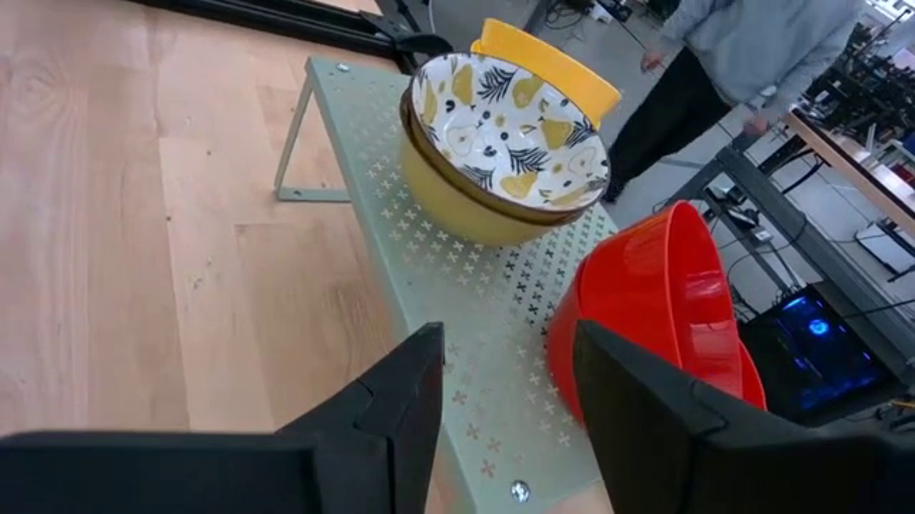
Give the along-axis distance from the fingertip plane to the rack at column 472, row 357. In centimetres, please. 10.4 cm
In the wrist view, how should the gripper be shifted to sit in line with the rack at column 472, row 357, in centimetres? 0.5 cm left and 7.1 cm down
